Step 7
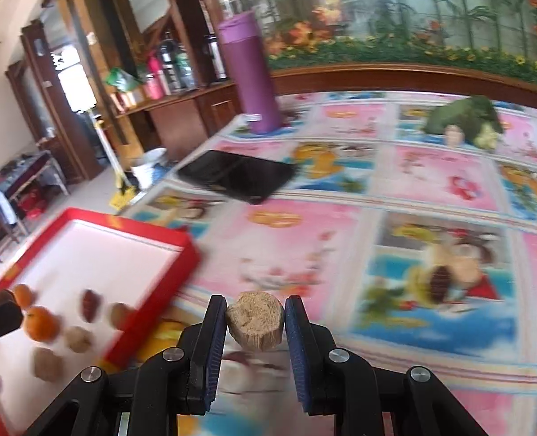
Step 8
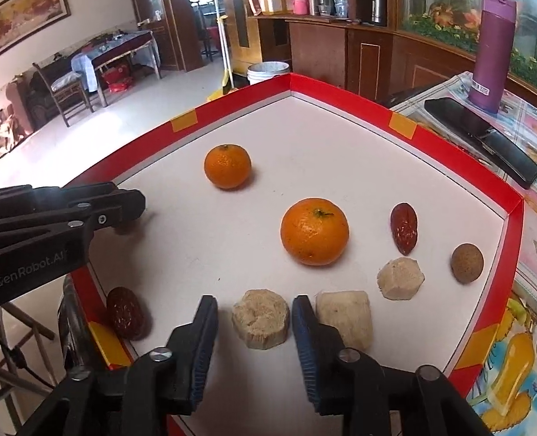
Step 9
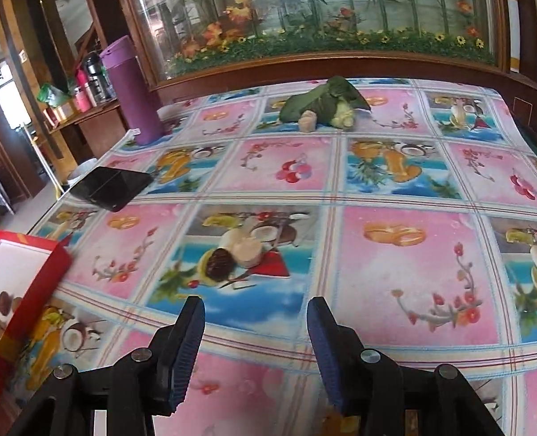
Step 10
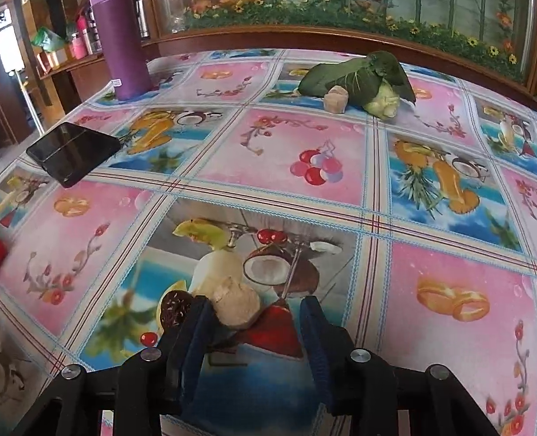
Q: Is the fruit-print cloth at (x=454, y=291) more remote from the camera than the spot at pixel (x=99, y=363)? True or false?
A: True
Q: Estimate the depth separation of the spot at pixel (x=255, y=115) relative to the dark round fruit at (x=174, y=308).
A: 15.9 centimeters farther.
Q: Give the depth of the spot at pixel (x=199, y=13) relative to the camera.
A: The spot at pixel (x=199, y=13) sits about 100.6 centimeters away.
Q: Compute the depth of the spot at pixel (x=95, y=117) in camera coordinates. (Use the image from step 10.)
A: Depth: 33.2 centimeters.
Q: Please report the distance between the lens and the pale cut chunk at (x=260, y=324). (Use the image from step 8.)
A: Approximately 11.3 centimeters.
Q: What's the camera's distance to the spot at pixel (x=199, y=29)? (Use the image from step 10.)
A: Looks like 104.6 centimeters.
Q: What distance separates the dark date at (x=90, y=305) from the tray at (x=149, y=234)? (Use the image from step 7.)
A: That's roughly 9.4 centimeters.
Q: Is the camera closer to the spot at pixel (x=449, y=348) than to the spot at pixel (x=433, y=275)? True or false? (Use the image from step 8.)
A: True
